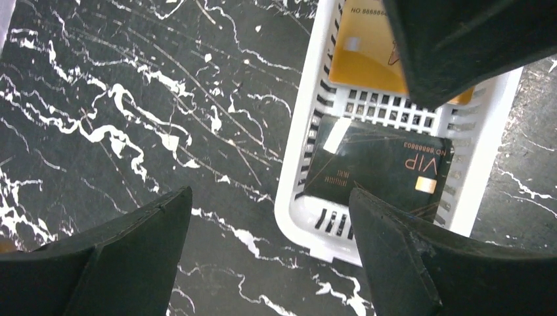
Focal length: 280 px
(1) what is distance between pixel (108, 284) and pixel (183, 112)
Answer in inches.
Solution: Straight line: 7.5 inches.
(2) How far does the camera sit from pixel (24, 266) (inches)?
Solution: It's about 2.0 inches away.
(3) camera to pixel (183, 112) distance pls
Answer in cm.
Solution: The depth is 24.8 centimetres.
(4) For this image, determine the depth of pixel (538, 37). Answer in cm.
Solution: It's 7.9 centimetres away.
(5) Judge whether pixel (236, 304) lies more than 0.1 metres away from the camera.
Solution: Yes
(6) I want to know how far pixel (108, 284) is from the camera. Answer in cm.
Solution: About 7.5 centimetres.
